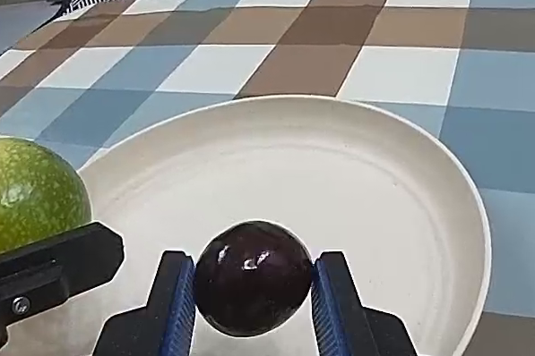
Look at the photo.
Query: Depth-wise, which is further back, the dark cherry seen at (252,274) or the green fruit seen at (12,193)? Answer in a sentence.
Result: Seen from the camera, of the dark cherry seen at (252,274) and the green fruit seen at (12,193) the further one is the green fruit.
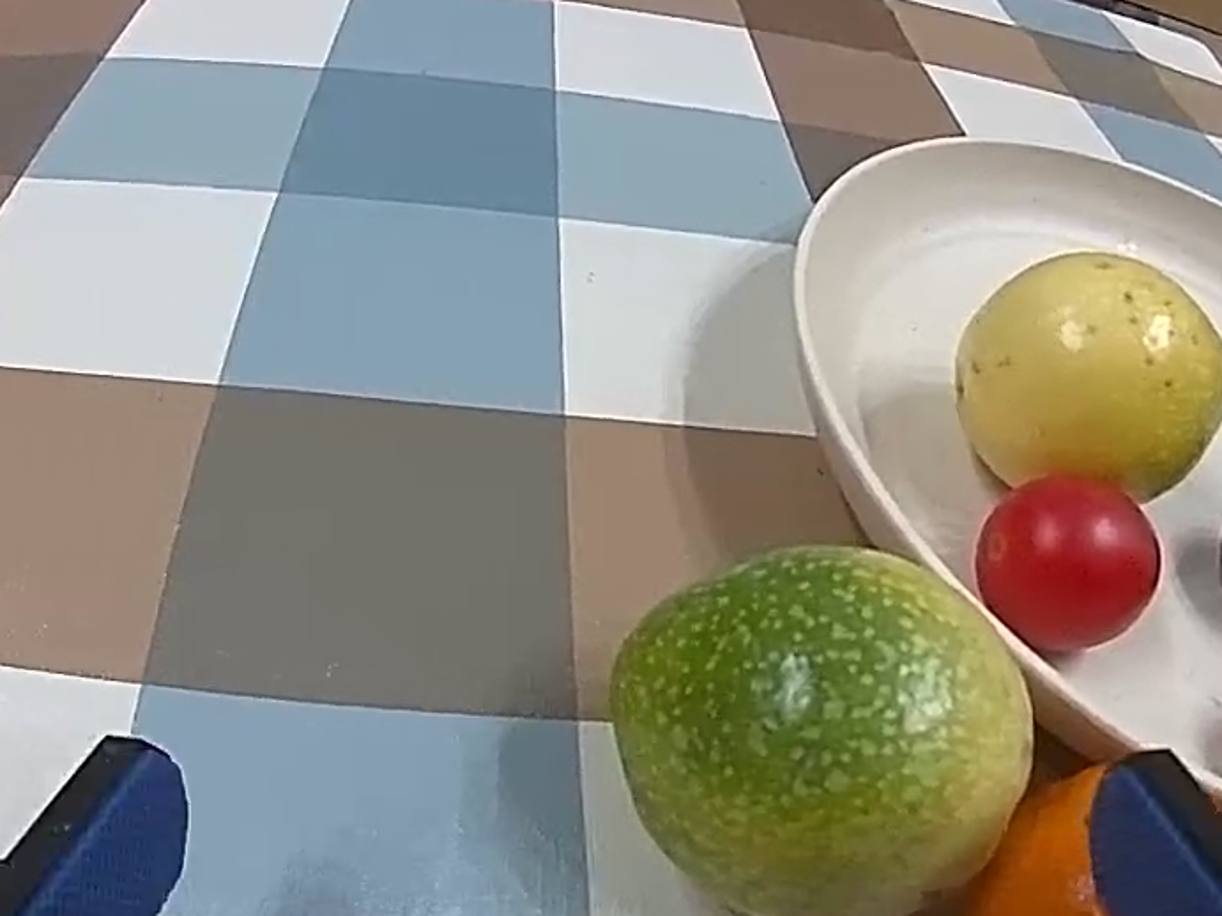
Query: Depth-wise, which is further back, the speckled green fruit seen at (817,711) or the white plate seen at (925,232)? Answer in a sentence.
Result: Seen from the camera, of the speckled green fruit seen at (817,711) and the white plate seen at (925,232) the further one is the white plate.
